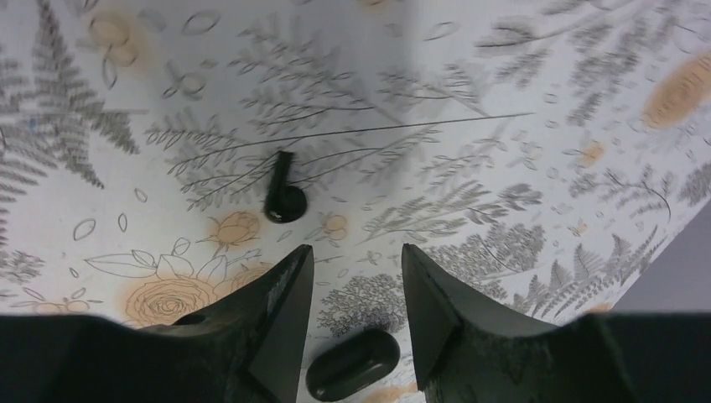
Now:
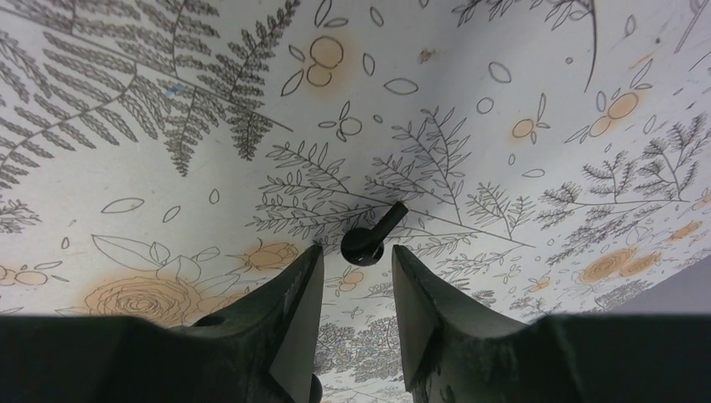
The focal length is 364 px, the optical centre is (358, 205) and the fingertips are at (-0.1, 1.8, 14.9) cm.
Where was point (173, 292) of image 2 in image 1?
[185, 288]
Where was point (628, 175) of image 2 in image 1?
out of view
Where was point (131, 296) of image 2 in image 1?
[156, 301]
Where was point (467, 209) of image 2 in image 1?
[393, 106]
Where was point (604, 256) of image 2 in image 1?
[663, 82]
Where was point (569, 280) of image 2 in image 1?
[634, 133]
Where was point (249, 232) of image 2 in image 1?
[197, 215]
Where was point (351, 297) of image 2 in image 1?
[353, 244]
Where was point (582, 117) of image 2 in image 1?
out of view
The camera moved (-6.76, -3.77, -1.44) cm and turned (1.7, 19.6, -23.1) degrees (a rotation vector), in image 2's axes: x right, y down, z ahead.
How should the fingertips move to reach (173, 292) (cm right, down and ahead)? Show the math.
Same point in image 1: (185, 288)
Lens distortion: small
With the camera's turn undone = (185, 288) rotated by (-1.7, -19.6, 23.1) degrees = (-35, 198)
Disparity in x = -35 - 173 = -208 px
Pixels from centre = -35 - 358 = -393 px
Depth = (focal length · move right - pixels from centre · move ahead) / disparity = (364 · (-6.76) - (-393) · (-1.44)) / (-208) = (-2460.64 - 565.92) / (-208) = -3026.56 / (-208) = 14.6 cm
Right of the camera = (x - centre x) · depth / focal length = (173 - 358) · 14.6 / 364 = -7.4 cm
Down from the camera = (y - centre y) · depth / focal length = (292 - 205) · 14.6 / 364 = 3.5 cm
From the fingertips = (right, down, depth) - fingertips = (-7.4, 3.5, 14.6) - (-0.1, 1.8, 14.9) = (-7.3, 1.7, -0.3) cm
Would closing now pinch that exact spot? no
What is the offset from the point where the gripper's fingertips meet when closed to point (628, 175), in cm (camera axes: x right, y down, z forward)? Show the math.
Same point in image 1: out of view, so can't triangulate
Depth ≈ 17.2 cm
Right of the camera ≈ 12.9 cm
Down from the camera ≈ -1.5 cm
From the fingertips = (right, down, depth) - fingertips = (12.9, -1.5, 17.2) - (-0.1, 1.8, 14.9) = (13.0, -3.3, 2.3) cm
Would closing now pinch that exact spot? no
